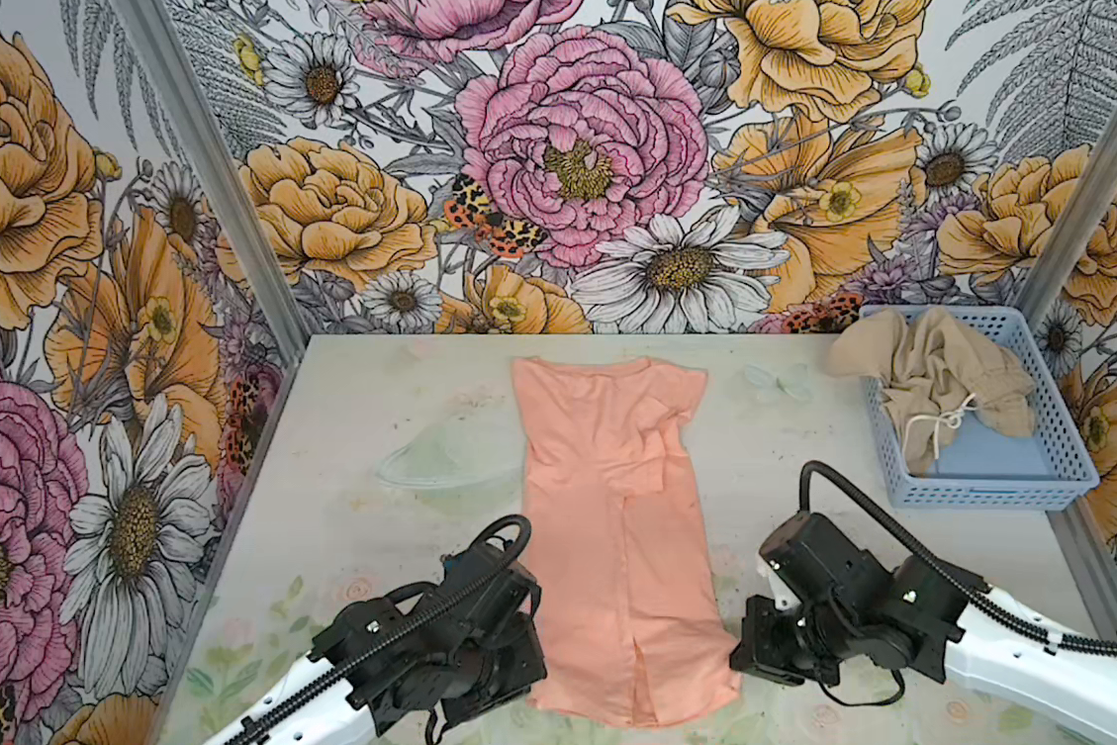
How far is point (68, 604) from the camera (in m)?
0.763
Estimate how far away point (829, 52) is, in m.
0.922
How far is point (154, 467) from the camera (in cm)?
90.5
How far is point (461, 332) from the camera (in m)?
1.260
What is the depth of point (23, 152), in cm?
70.6
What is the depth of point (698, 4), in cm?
87.9
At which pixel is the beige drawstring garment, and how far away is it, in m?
(927, 370), 1.088 m
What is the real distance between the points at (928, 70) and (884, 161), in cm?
12.8
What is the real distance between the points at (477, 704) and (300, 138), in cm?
77.3
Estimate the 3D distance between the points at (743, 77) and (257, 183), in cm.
67.8
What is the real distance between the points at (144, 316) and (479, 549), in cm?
57.8
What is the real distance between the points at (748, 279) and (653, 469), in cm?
35.4
